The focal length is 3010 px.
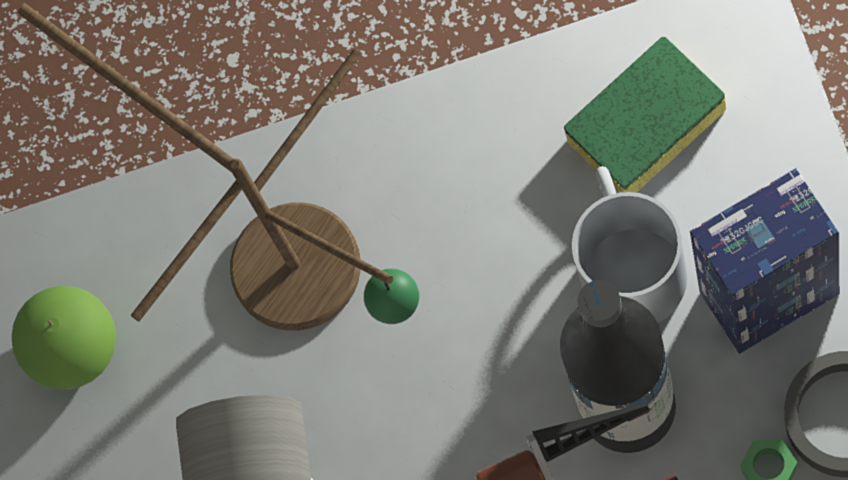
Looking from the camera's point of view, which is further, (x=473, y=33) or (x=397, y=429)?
(x=473, y=33)

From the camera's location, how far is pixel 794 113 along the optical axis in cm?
245.7

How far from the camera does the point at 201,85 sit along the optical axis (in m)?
3.52

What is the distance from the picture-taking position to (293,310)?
2449 millimetres

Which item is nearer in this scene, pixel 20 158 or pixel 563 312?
pixel 563 312

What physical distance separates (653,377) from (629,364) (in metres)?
0.04

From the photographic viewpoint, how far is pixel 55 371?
7.902 ft

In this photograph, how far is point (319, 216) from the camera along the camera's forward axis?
247.0 cm

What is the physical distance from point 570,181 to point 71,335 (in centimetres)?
42.5

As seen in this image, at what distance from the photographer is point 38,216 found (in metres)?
2.52

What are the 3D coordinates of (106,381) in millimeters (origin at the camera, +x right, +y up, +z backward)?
(-260, -116, -2467)

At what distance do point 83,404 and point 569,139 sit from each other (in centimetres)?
45.3

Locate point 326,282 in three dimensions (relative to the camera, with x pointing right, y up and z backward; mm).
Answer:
(-79, -35, -2452)

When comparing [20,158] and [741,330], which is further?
[20,158]

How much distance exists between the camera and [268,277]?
8.071 ft

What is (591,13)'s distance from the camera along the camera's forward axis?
348.0 cm

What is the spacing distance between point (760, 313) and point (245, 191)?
0.41 meters
